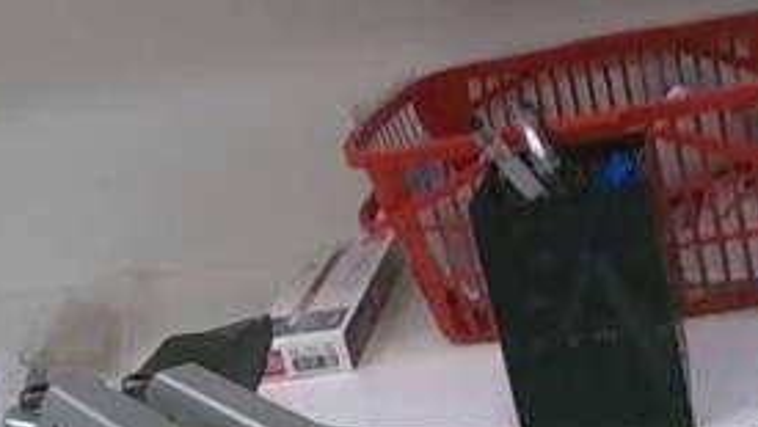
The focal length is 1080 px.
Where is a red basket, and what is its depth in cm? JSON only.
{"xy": [671, 141], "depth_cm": 47.7}
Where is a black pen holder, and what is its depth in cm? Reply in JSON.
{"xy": [577, 263], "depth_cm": 41.5}
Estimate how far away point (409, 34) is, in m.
0.691
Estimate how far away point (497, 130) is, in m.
0.482
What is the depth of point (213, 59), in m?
0.725
